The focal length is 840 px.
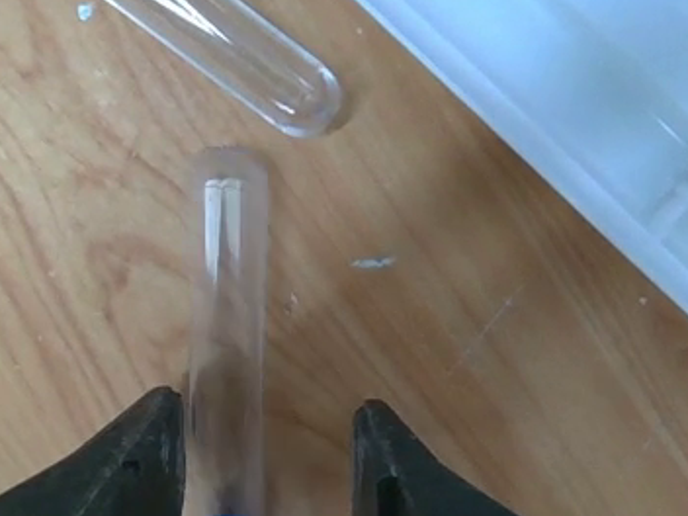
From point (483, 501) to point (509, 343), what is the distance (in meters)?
0.056

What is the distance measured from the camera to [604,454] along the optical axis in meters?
0.150

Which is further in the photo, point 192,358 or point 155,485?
point 192,358

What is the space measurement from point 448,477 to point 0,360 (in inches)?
3.64

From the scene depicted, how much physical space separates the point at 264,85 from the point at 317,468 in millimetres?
69

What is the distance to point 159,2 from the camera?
138 mm

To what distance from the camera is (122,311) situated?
14.9cm

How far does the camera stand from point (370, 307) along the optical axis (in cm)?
14.7

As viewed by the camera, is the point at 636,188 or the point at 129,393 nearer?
the point at 636,188

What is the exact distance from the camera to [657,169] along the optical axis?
0.432 feet

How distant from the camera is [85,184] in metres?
0.145

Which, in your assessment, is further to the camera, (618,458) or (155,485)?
(618,458)

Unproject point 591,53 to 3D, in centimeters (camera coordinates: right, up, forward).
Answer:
(3.7, 3.0, 12.9)

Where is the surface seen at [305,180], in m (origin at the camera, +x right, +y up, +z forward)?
(-0.007, 0.013, 0.143)

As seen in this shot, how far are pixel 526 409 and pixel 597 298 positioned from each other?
23 millimetres

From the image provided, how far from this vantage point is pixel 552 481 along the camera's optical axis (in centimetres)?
15.1

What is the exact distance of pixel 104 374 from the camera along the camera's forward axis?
152 millimetres

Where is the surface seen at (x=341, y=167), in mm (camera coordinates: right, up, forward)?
(-1, 15, 142)

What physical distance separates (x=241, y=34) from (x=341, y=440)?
0.073 meters

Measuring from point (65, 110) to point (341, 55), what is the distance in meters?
0.048

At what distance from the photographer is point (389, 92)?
0.459ft
